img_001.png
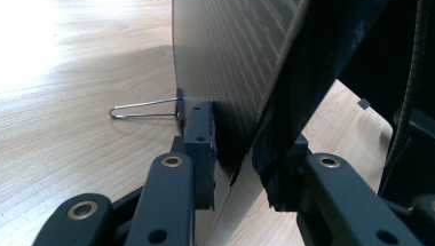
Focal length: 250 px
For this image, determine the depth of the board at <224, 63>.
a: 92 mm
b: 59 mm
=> a: 92 mm
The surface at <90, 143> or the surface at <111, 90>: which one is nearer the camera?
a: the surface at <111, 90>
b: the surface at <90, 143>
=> b: the surface at <90, 143>
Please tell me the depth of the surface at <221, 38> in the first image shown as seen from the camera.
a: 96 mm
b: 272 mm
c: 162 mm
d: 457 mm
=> a: 96 mm
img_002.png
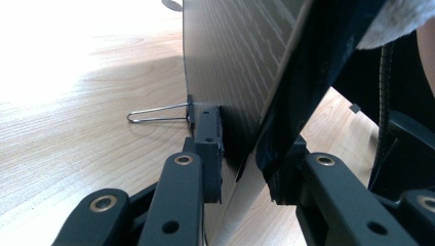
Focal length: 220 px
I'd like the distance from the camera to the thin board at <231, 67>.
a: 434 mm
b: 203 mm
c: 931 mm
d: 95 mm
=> d: 95 mm
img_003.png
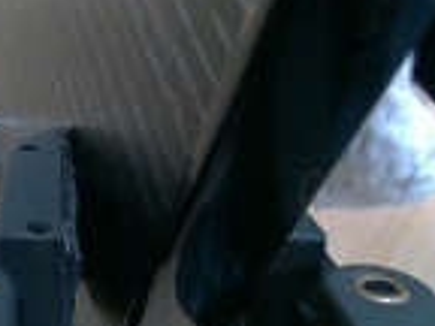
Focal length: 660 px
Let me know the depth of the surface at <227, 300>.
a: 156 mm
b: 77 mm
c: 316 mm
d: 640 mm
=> b: 77 mm
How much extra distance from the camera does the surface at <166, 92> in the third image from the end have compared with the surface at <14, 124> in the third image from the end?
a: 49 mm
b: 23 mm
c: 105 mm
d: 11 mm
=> c: 105 mm
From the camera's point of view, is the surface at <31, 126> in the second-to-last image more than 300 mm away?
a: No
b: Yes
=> a: No
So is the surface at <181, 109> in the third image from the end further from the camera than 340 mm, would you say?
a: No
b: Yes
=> a: No
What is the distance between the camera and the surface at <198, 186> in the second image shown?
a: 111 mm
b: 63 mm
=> b: 63 mm
